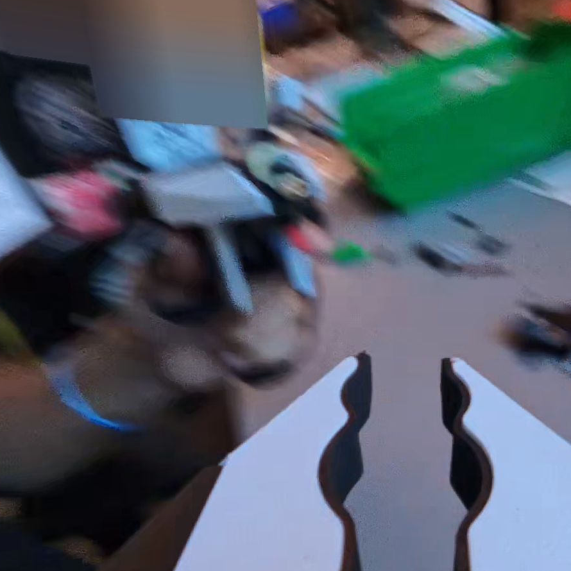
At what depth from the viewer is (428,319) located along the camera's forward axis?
41.1 centimetres

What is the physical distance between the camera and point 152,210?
0.23 metres

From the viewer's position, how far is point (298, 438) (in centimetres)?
9.9

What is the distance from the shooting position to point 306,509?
8.0 cm

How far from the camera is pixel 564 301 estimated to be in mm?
364

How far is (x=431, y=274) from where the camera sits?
0.47 metres
